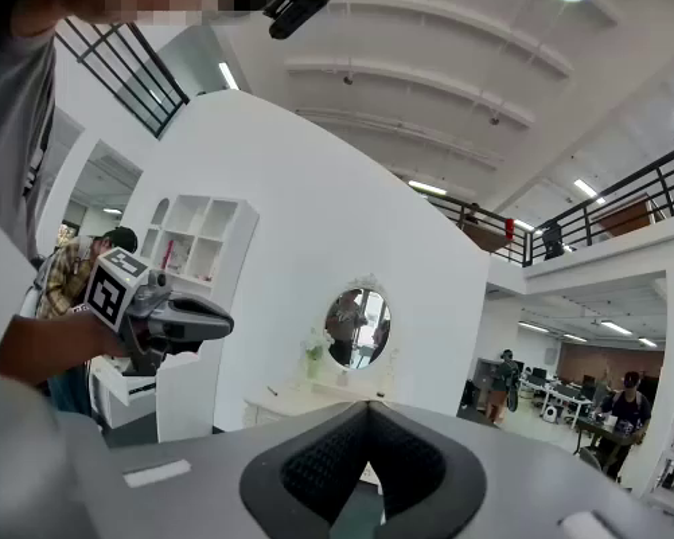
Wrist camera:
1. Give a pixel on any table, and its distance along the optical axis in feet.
[293, 407], 3 feet
